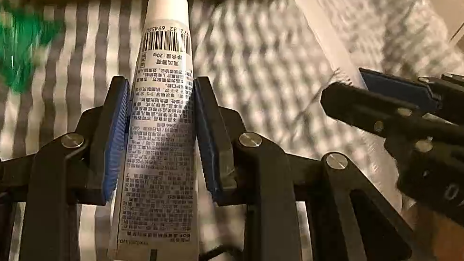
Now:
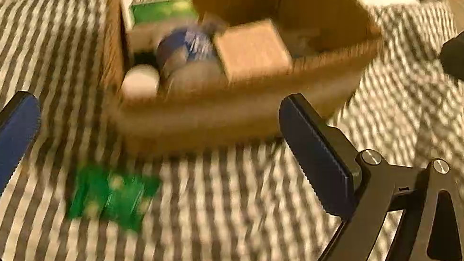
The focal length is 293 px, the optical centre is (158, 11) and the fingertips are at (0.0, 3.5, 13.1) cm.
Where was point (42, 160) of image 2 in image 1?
out of view
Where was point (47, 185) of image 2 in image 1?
out of view
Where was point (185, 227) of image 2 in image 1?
[87, 84]
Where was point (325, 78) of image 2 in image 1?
out of view
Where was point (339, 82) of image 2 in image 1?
out of view
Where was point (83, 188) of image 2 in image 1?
out of view
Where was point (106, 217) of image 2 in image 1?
out of view
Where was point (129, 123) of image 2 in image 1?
out of view
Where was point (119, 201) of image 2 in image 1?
[5, 45]
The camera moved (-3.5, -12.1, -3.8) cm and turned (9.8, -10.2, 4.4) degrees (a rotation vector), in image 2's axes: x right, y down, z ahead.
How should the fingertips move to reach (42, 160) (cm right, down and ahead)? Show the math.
In image 1: out of view, so can't triangulate
Estimated depth ≈ 26.9 cm
Right of the camera ≈ -12.5 cm
Down from the camera ≈ 16.1 cm
Offset = (right, down, depth) − fingertips = (-12.5, 16.1, 26.9) − (0.0, 3.5, 13.1) = (-12.5, 12.6, 13.8) cm
If I closed now, would that point be between the fingertips? no
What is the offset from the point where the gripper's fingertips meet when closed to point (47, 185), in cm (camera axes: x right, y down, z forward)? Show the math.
In image 1: out of view, so can't triangulate
Estimated depth ≈ 24.6 cm
Right of the camera ≈ -11.4 cm
Down from the camera ≈ 17.8 cm
Offset = (right, down, depth) − fingertips = (-11.4, 17.8, 24.6) − (0.0, 3.5, 13.1) = (-11.4, 14.3, 11.5) cm
If I closed now, would that point be between the fingertips? no
